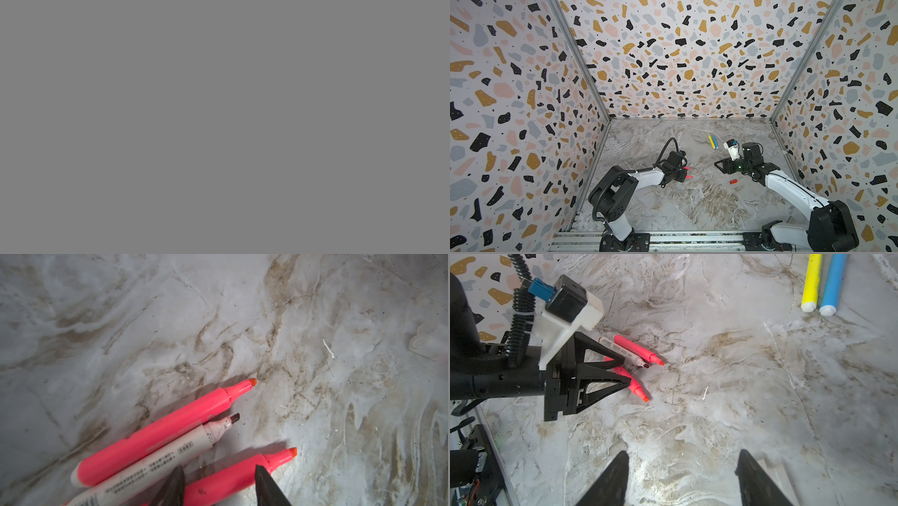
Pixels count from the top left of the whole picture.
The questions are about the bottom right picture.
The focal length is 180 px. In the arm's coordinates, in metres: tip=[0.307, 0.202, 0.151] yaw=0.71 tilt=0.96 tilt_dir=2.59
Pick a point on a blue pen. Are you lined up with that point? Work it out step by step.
Blue pen: at (835, 273)
Going straight down, the gripper lands at: (728, 451)
Error right in the image ≈ 0.148 m
Error up in the image ≈ 0.178 m
Image right, in the arm's axes = (cos(yaw), sin(yaw)) = (cos(0.71), sin(0.71)) = (0.758, 0.652)
Image up, in the arm's axes = (-sin(yaw), cos(yaw)) = (-0.652, 0.758)
Move = error right × image right + error up × image up = 0.148 × (0.758, 0.652) + 0.178 × (-0.652, 0.758) = (-0.004, 0.231) m
New position = tip + move = (0.307, 0.202) + (-0.004, 0.231) = (0.303, 0.433) m
Distance to move = √((-0.004)² + 0.231²) = 0.231 m
Lined up (within 0.02 m)? 0.231 ≥ 0.02, so no
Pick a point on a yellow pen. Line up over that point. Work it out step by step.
Yellow pen: at (814, 270)
Going straight down, the gripper lands at: (728, 451)
Error right in the image ≈ 0.130 m
Error up in the image ≈ 0.189 m
Image right, in the arm's axes = (cos(yaw), sin(yaw)) = (cos(0.71), sin(0.71)) = (0.758, 0.652)
Image up, in the arm's axes = (-sin(yaw), cos(yaw)) = (-0.652, 0.758)
Move = error right × image right + error up × image up = 0.130 × (0.758, 0.652) + 0.189 × (-0.652, 0.758) = (-0.025, 0.228) m
New position = tip + move = (0.307, 0.202) + (-0.025, 0.228) = (0.282, 0.430) m
Distance to move = √((-0.025)² + 0.228²) = 0.229 m
Lined up before the move (within 0.02 m)? 0.229 ≥ 0.02, so no
